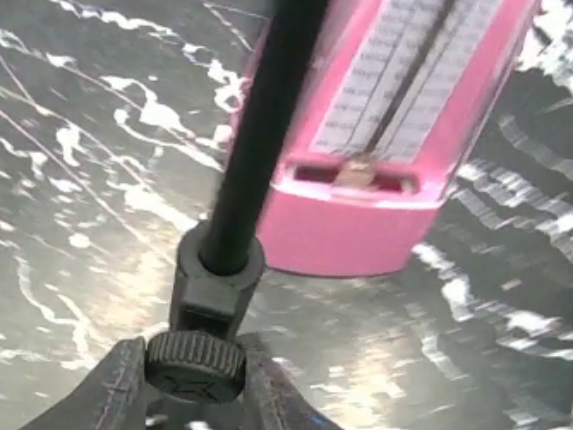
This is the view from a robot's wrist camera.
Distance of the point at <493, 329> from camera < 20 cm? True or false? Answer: false
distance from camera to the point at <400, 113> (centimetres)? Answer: 25.7 cm
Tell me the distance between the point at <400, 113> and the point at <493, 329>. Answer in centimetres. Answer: 14.5 cm
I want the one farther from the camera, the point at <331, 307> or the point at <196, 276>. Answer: the point at <331, 307>
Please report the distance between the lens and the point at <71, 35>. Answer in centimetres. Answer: 36.0 cm
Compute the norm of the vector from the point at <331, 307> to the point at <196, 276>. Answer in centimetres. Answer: 18.4 cm
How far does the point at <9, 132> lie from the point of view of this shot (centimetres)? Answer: 33.0 cm
